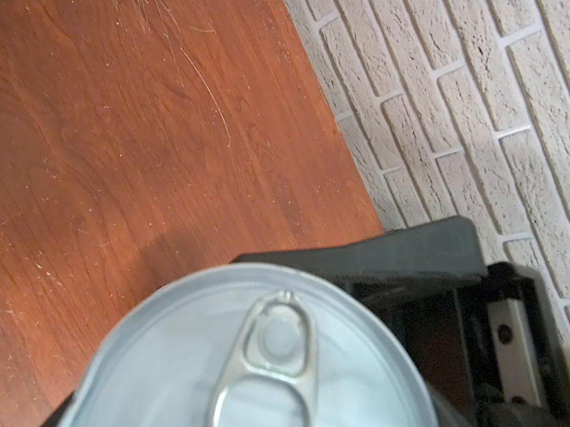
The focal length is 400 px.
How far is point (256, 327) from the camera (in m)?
0.08
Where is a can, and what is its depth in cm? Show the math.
Location: (252, 402)
Edge pixels: (78, 389), (426, 389)
Span in pixels = 426 - 78 = 348 px
Physical span ≈ 6.6 cm
Depth = focal length · physical span / span in pixels = 400 · 6.6 / 348 = 7.6 cm
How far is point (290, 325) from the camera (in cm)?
7.7
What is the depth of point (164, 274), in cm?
35.8
